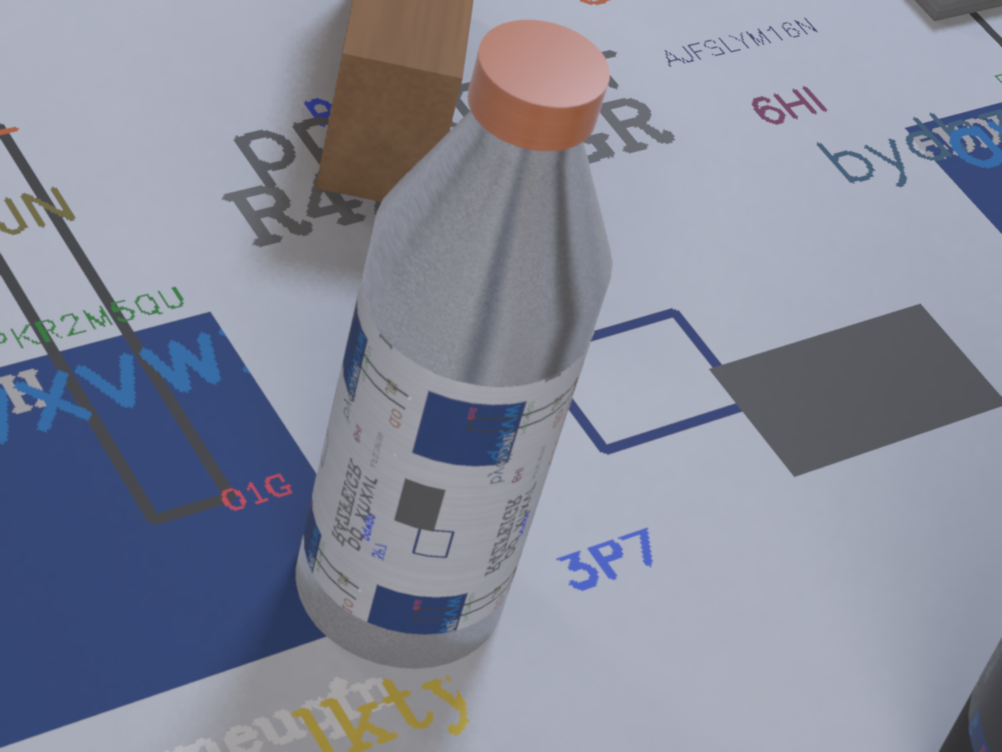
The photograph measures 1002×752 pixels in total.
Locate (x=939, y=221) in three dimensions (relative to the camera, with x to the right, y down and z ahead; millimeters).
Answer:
(147, -52, 853)

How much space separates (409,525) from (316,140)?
0.706 ft

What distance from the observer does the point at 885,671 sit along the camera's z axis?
0.712 m

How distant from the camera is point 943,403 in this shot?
792 millimetres

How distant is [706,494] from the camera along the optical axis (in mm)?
745

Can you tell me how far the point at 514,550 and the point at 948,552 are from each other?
0.154 m

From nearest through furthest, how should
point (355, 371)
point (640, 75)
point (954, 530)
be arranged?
point (355, 371)
point (954, 530)
point (640, 75)

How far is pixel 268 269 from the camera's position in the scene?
77.2 centimetres

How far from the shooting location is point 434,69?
766 millimetres

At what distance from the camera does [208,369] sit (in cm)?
73.9

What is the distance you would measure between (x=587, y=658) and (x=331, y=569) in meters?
0.078

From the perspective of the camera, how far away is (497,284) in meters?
0.582

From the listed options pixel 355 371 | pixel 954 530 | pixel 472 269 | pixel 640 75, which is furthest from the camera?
pixel 640 75

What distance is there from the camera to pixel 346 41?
767 mm

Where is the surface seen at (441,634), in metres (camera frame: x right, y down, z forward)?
(-0.016, 0.068, 0.670)

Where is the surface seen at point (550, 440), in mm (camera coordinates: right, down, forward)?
(12, 16, 632)

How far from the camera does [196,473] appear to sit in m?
0.711

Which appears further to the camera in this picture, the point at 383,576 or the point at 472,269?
the point at 383,576

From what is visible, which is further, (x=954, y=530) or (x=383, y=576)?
(x=954, y=530)

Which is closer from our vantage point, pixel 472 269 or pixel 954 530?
pixel 472 269

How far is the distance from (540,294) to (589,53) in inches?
2.23

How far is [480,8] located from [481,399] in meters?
0.309

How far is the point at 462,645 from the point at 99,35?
0.267 m
